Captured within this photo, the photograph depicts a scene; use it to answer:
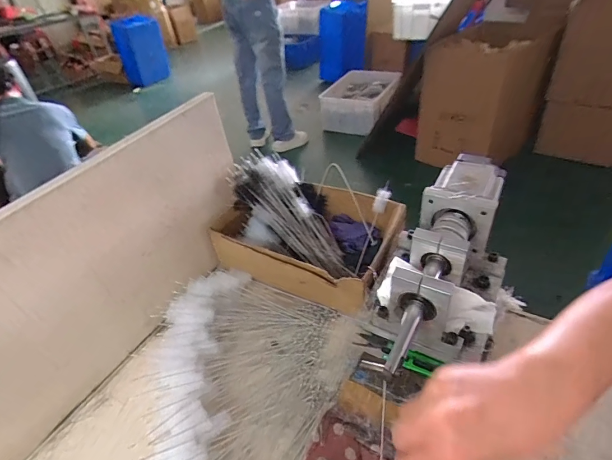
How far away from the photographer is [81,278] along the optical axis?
0.465m

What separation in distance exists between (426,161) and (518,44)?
72.8cm

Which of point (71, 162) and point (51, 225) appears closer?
point (51, 225)

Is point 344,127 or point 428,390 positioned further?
point 344,127

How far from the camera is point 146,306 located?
1.840ft

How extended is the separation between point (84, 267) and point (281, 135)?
7.259 ft

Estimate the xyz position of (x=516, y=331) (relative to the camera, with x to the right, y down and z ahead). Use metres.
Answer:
(0.294, 0.142, 0.518)

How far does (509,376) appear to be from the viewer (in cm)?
27.3

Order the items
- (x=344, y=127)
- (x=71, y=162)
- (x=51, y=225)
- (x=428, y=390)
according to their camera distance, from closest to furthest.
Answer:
(x=428, y=390) < (x=51, y=225) < (x=71, y=162) < (x=344, y=127)

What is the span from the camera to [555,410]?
0.858 feet

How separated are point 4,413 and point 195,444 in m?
0.231

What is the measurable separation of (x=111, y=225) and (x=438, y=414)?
0.429 meters

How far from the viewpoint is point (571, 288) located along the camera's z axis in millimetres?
1908

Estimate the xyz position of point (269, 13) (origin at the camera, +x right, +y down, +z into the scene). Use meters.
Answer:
(-0.205, -1.204, 2.068)

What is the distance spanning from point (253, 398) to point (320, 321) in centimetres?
14.3

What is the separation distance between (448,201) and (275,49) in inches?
82.34

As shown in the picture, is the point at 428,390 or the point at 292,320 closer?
the point at 428,390

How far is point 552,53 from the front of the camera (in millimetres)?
2018

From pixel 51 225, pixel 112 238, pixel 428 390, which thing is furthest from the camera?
pixel 112 238

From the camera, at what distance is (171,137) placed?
0.541m

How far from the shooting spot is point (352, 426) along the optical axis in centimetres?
39.0

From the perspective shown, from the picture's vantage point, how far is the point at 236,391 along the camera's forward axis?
1.572 ft

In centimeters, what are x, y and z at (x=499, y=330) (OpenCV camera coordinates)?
(27.2, 14.1, 52.2)
